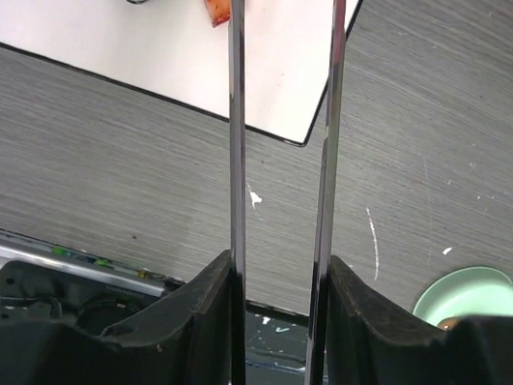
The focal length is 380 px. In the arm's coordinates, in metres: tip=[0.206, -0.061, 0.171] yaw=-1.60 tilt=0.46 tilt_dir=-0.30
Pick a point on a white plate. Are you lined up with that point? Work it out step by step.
White plate: at (90, 31)
Where the gripper would land: (252, 150)
Error right in the image ≈ -0.099 m
Error up in the image ≈ 0.082 m
Image right, in the arm's axes = (cos(yaw), sin(yaw)) = (cos(-1.60), sin(-1.60)) = (-0.029, -1.000)
Image up, in the arm's axes = (-sin(yaw), cos(yaw)) = (1.000, -0.029)
Move = error right × image right + error up × image up = -0.099 × (-0.029, -1.000) + 0.082 × (1.000, -0.029) = (0.085, 0.097) m
New position = tip + move = (0.206, -0.061) + (0.085, 0.097) = (0.291, 0.036) m
Length of the move = √(0.085² + 0.097²) = 0.129 m
Lined up (within 0.02 m)? 0.129 ≥ 0.02, so no
